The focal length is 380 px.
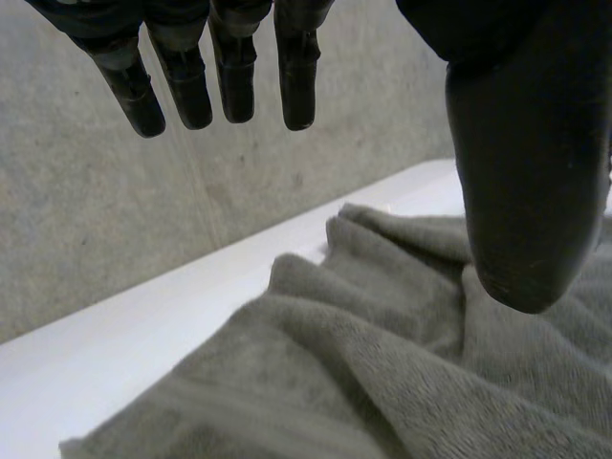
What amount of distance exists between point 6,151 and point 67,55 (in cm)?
16.6

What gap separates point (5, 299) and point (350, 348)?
553mm

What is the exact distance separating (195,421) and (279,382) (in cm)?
6.9

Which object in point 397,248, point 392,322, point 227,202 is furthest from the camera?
point 227,202

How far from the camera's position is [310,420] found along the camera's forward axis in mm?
258

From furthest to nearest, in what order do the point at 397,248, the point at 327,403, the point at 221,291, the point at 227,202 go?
the point at 227,202
the point at 221,291
the point at 397,248
the point at 327,403

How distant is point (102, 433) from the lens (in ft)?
0.945

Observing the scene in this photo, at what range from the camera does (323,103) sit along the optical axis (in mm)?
833

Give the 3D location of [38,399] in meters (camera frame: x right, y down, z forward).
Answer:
(-0.269, 0.167, 0.373)

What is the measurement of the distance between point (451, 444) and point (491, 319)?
120 millimetres

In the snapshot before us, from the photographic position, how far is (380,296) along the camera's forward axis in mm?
385

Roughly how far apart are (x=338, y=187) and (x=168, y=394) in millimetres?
648

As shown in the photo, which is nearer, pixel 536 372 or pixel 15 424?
pixel 536 372

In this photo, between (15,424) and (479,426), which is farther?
(15,424)

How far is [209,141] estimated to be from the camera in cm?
69.3

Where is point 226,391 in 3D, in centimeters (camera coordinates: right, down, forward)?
(-6.6, 13.0, 30.5)

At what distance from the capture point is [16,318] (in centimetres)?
55.4

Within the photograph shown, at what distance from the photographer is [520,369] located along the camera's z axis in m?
0.220

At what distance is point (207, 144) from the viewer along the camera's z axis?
692 mm

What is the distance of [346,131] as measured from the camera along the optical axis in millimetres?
879

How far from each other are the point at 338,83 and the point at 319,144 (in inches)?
5.84

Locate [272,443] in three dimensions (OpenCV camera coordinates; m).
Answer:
(-0.023, 0.138, 0.245)

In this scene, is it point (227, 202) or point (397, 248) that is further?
point (227, 202)
